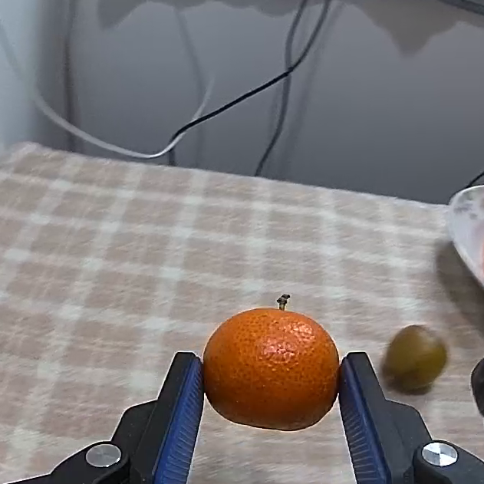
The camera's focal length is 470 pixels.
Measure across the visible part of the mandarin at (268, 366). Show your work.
True size ~ 3.4 cm
Edge pixels: (248, 309), (292, 431)
Size in the image = sqrt((292 - 248)**2 + (431 - 309)**2) = 130 px
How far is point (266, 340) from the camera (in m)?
0.115
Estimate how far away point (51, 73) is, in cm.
42.8
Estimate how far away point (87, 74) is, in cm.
46.6
